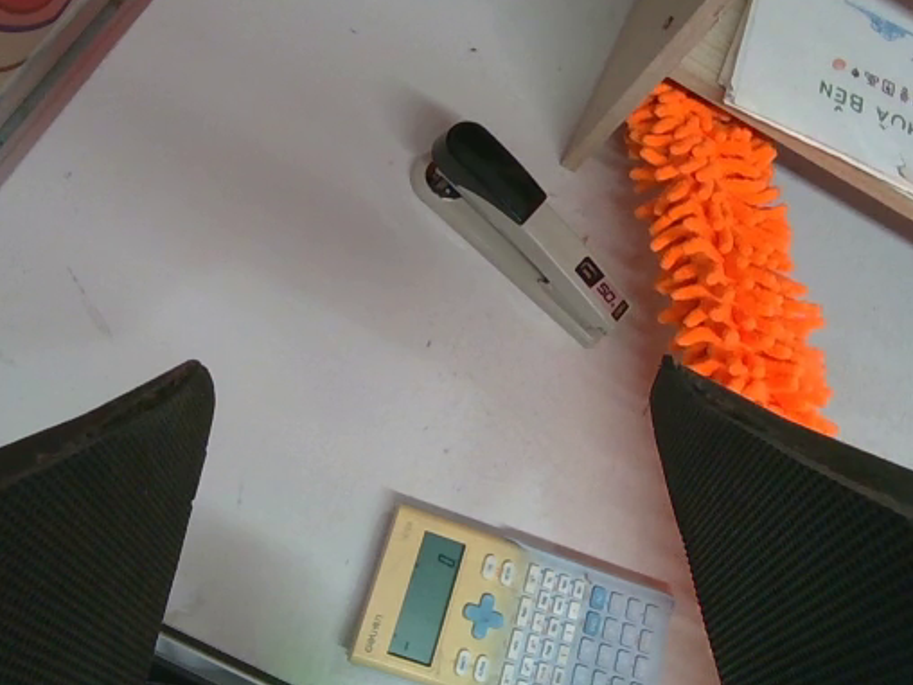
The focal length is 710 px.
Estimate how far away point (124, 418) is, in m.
0.11
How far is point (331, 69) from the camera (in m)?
0.44
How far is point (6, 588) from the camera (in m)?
0.08
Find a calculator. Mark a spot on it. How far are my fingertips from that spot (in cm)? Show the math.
Where the fingertips would meet: pixel (430, 377), depth: about 14.9 cm
Calculator: pixel (532, 633), depth: about 35.5 cm
Ahead = object depth - fingertip depth = 35.5 - 14.9 = 20.6 cm
Right of the fingertips: about 4.9 cm
Down from the fingertips: about 15.5 cm
Straight-line distance = sqrt(ahead^2 + right^2 + down^2) = sqrt(20.6^2 + 4.9^2 + 15.5^2) = 26.2 cm
